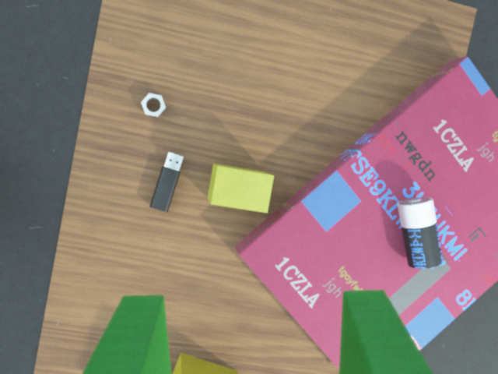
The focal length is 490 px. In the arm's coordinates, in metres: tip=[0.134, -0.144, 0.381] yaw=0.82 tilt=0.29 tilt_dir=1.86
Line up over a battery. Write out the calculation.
Battery: at (420, 232)
Where the gripper would land: (197, 195)
Offset right in the picture ~ 0.162 m
Offset up in the picture ~ -0.029 m
Picture right, in the arm's axes = (cos(yaw), sin(yaw)) = (cos(0.82), sin(0.82)) = (0.682, 0.731)
Picture up, in the arm's axes = (-sin(yaw), cos(yaw)) = (-0.731, 0.682)
Move = offset right * picture right + offset up * picture up = 0.162 * (0.682, 0.731) + (-0.029) * (-0.731, 0.682) = (0.132, 0.099) m
Target = tip + move = (0.134, -0.144) + (0.132, 0.099) = (0.266, -0.045) m
Distance to move = sqrt(0.132**2 + 0.099**2) = 0.165 m
Lined up already (within 0.02 m)? 0.165 >= 0.02, so no
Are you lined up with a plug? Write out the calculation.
Plug: at (166, 182)
Where the gripper would land: (197, 195)
Offset right in the picture ~ -0.024 m
Offset up in the picture ~ 0.012 m
Picture right, in the arm's axes = (cos(yaw), sin(yaw)) = (cos(0.82), sin(0.82)) = (0.682, 0.731)
Picture up, in the arm's axes = (-sin(yaw), cos(yaw)) = (-0.731, 0.682)
Move = offset right * picture right + offset up * picture up = -0.024 * (0.682, 0.731) + 0.012 * (-0.731, 0.682) = (-0.025, -0.009) m
Target = tip + move = (0.134, -0.144) + (-0.025, -0.009) = (0.109, -0.153) m
Distance to move = sqrt((-0.025)**2 + (-0.009)**2) = 0.027 m
Lined up (within 0.02 m)? 0.027 >= 0.02, so no
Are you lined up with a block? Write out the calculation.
Block: at (240, 188)
Where the gripper would land: (197, 195)
Offset right in the picture ~ 0.029 m
Offset up in the picture ~ 0.008 m
Picture right, in the arm's axes = (cos(yaw), sin(yaw)) = (cos(0.82), sin(0.82)) = (0.682, 0.731)
Picture up, in the arm's axes = (-sin(yaw), cos(yaw)) = (-0.731, 0.682)
Move = offset right * picture right + offset up * picture up = 0.029 * (0.682, 0.731) + 0.008 * (-0.731, 0.682) = (0.014, 0.027) m
Target = tip + move = (0.134, -0.144) + (0.014, 0.027) = (0.148, -0.117) m
Distance to move = sqrt(0.014**2 + 0.027**2) = 0.030 m
Lined up (within 0.02 m)? 0.030 >= 0.02, so no
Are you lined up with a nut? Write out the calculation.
Nut: at (148, 99)
Where the gripper would land: (197, 195)
Offset right in the picture ~ -0.035 m
Offset up in the picture ~ 0.075 m
Picture right, in the arm's axes = (cos(yaw), sin(yaw)) = (cos(0.82), sin(0.82)) = (0.682, 0.731)
Picture up, in the arm's axes = (-sin(yaw), cos(yaw)) = (-0.731, 0.682)
Move = offset right * picture right + offset up * picture up = -0.035 * (0.682, 0.731) + 0.075 * (-0.731, 0.682) = (-0.079, 0.026) m
Target = tip + move = (0.134, -0.144) + (-0.079, 0.026) = (0.055, -0.118) m
Distance to move = sqrt((-0.079)**2 + 0.026**2) = 0.083 m
Lined up (within 0.02 m)? 0.083 >= 0.02, so no
